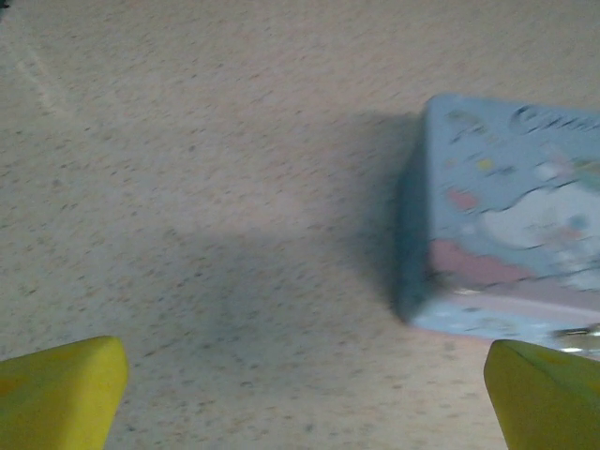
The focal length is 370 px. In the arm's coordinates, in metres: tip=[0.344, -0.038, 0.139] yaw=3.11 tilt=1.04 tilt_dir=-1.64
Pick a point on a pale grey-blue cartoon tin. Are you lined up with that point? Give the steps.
Pale grey-blue cartoon tin: at (499, 236)
Going straight down, the gripper lands at: (294, 410)
Error right in the image ≈ 0.094 m
Error up in the image ≈ 0.067 m
Image right, in the arm's axes = (cos(yaw), sin(yaw)) = (cos(3.11), sin(3.11)) = (-1.000, 0.032)
Image up, in the arm's axes = (-sin(yaw), cos(yaw)) = (-0.032, -1.000)
Move = error right × image right + error up × image up = 0.094 × (-1.000, 0.032) + 0.067 × (-0.032, -1.000) = (-0.096, -0.064) m
Goal = tip + move = (0.344, -0.038) + (-0.096, -0.064) = (0.248, -0.102) m
Distance to move = √((-0.096)² + (-0.064)²) = 0.115 m
Lined up (within 0.02 m)? 0.115 ≥ 0.02, so no
